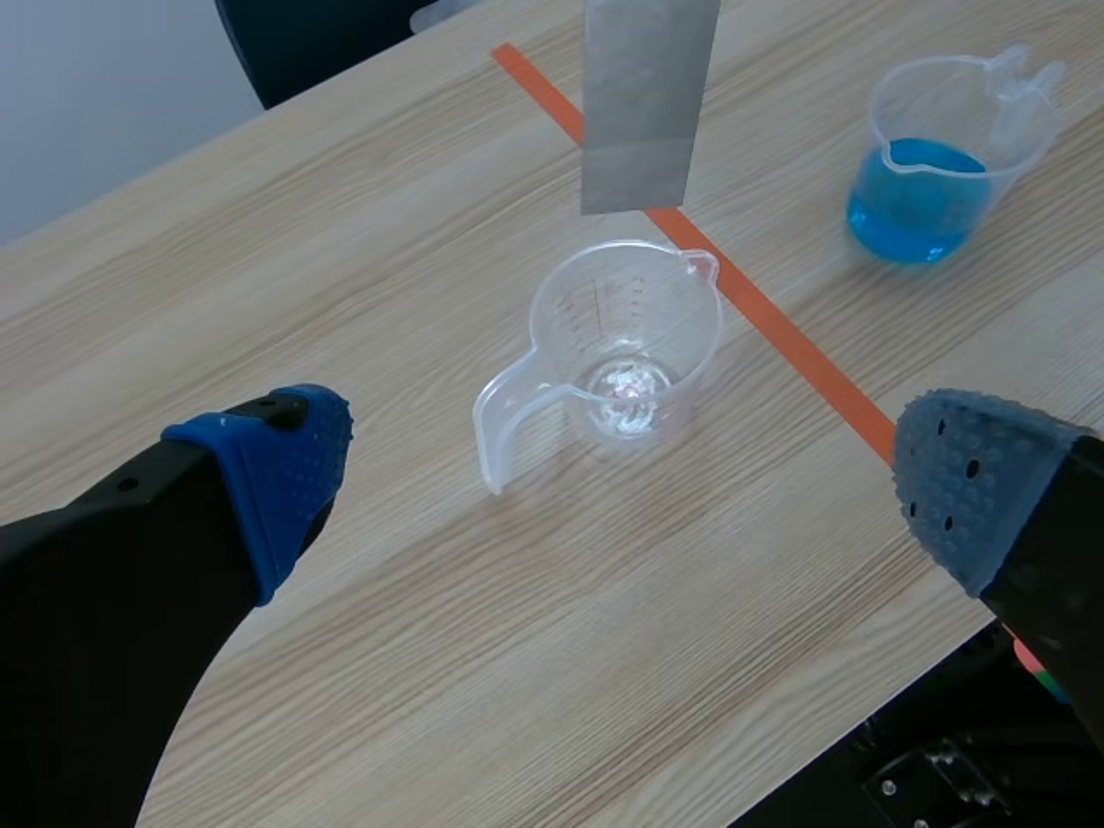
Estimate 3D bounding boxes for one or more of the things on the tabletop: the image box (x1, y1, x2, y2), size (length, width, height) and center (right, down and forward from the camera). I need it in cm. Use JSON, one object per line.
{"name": "clear plastic measuring cup", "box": [474, 242, 723, 493], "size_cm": [13.3, 9.2, 9.0], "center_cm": [2.3, -2.4, 36.9]}

